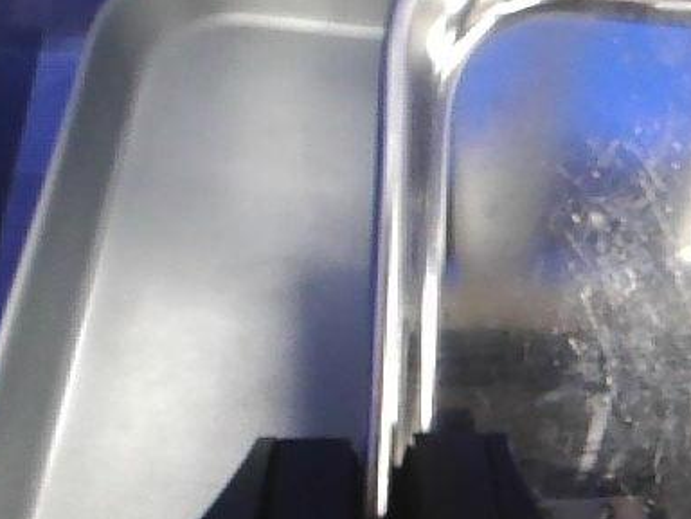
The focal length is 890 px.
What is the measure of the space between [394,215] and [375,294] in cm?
1.3

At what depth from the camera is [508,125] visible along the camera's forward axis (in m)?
0.178

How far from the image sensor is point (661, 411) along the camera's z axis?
16.4 centimetres

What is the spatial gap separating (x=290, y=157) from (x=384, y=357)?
11.3cm

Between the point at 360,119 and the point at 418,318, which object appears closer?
the point at 418,318

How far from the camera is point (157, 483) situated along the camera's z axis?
195 mm

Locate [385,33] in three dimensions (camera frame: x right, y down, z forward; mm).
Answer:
(8, -42, 166)

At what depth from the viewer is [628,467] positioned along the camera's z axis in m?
0.159

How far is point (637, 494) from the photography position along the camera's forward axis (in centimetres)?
15.7

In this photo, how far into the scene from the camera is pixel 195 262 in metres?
0.216

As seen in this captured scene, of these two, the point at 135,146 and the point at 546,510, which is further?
the point at 135,146

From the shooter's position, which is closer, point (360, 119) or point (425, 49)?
point (425, 49)

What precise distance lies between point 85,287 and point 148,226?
0.069 feet

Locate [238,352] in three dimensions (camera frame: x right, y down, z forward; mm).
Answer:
(-25, 21, 208)

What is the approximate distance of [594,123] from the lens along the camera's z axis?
18.0cm

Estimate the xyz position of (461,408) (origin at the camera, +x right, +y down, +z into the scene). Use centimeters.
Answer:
(2.1, 2.6, 15.9)

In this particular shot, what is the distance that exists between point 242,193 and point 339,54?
49 mm

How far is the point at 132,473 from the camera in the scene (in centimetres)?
19.6

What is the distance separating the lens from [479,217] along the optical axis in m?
0.173

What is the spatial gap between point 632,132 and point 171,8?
127 mm

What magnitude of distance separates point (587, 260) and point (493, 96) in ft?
0.125
